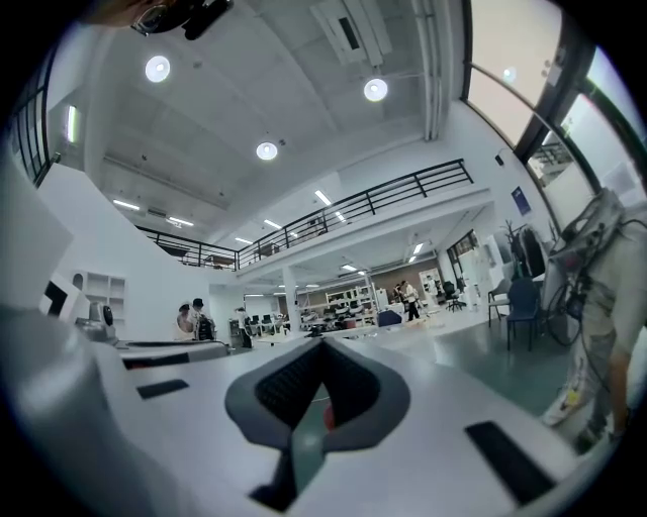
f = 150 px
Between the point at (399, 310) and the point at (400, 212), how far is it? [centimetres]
Approx. 384.0cm.
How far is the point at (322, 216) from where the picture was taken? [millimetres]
Approx. 4054mm.
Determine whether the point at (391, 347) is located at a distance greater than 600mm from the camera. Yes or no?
Yes.
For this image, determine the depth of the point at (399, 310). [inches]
Approx. 204.5in.
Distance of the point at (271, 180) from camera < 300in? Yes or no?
Yes.
